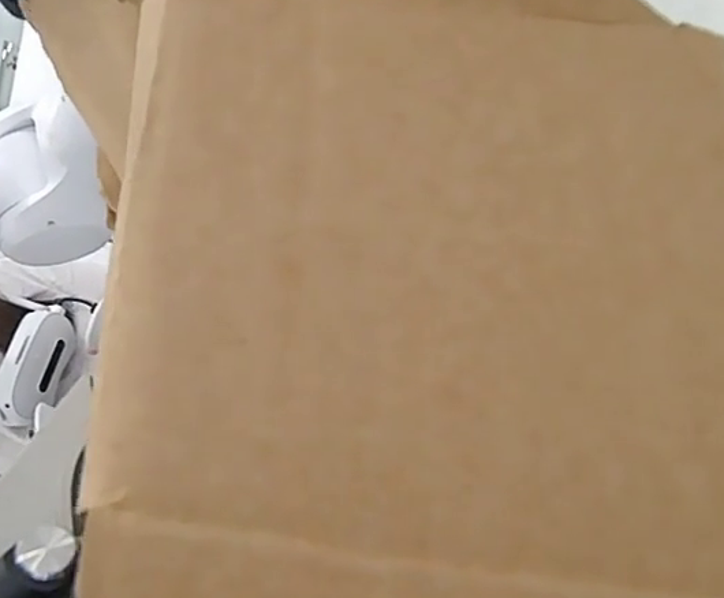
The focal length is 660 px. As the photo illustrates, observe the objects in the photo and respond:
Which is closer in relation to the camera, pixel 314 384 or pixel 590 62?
pixel 314 384

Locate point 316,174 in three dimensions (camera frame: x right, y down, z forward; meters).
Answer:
(-0.006, -0.014, 0.078)

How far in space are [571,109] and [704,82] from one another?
0.021 metres

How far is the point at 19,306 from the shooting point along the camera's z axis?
75.9 cm

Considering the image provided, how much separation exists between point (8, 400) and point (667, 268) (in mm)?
762

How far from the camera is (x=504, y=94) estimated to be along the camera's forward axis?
0.091 metres

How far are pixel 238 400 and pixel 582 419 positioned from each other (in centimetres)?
3.4

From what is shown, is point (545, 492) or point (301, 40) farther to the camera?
point (301, 40)

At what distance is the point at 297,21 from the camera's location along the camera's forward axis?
87 mm

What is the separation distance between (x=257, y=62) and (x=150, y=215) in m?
0.026

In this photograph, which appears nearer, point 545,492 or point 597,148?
point 545,492

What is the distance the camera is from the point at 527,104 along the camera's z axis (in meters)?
0.091

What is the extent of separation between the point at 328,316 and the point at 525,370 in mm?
20

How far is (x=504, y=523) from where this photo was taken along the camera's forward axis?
0.205 feet

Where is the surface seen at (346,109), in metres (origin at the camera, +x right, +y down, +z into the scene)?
(-0.002, -0.023, 0.083)

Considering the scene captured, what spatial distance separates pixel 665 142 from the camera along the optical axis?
0.094 meters

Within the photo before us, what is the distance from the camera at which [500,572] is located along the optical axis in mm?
60

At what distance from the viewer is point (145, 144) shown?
7.4 cm

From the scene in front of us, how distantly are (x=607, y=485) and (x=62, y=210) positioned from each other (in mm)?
427

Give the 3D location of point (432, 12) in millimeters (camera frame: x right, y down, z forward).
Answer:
(8, -37, 93)

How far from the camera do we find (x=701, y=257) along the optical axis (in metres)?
0.086
